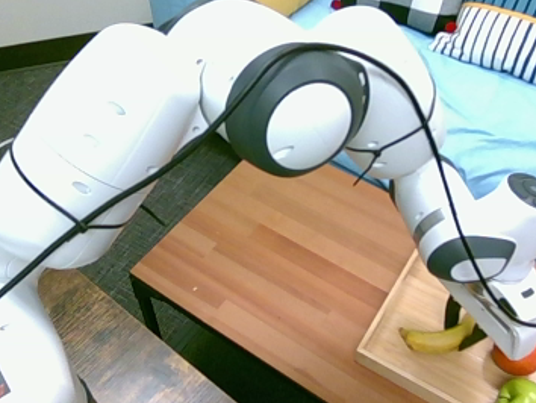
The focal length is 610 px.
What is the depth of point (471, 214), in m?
0.755
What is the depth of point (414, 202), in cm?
80.3
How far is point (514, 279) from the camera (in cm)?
81.5
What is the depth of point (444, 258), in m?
0.746
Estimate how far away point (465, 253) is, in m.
0.735
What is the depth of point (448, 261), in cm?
74.5
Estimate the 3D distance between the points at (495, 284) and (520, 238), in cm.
9.5
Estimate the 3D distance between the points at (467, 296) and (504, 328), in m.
0.075
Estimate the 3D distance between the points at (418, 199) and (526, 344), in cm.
25.4
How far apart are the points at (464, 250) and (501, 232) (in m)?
0.055
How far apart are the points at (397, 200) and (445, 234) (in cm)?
9.8
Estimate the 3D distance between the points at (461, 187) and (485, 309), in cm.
20.8
